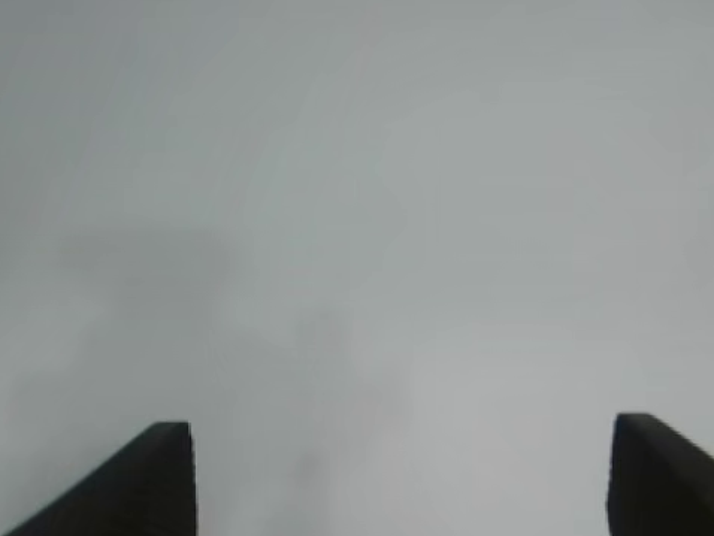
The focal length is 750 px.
[request] closer to camera: the point at 251,490 or the point at 48,521?
[reply] the point at 48,521
[request] What distance is the point at 589,85 from the camera at?
[reply] 20.3 inches
[request] What is the depth value of the point at 347,315?
[reply] 16.1 inches
